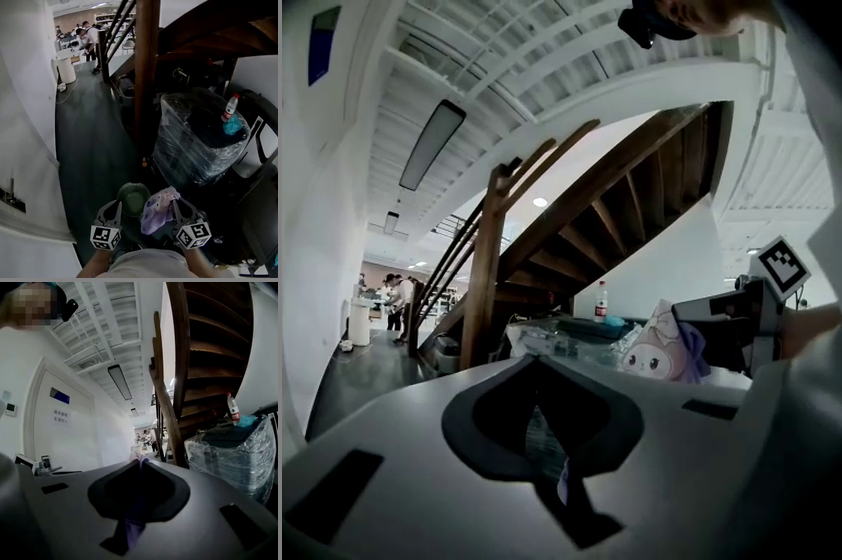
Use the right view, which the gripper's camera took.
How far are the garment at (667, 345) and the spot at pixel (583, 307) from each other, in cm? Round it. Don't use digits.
two hundred one centimetres
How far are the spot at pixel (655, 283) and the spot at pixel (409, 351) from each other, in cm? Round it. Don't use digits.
three hundred sixty-nine centimetres
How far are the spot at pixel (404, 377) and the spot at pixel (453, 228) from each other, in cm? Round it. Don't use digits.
four hundred eighteen centimetres
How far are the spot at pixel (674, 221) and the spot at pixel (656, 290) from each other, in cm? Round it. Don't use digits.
eighty-two centimetres
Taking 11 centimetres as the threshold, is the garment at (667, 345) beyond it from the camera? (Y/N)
Y
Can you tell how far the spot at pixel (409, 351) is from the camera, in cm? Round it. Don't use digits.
one hundred eighty-eight centimetres
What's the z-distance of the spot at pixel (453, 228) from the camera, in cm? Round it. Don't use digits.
four hundred ten centimetres
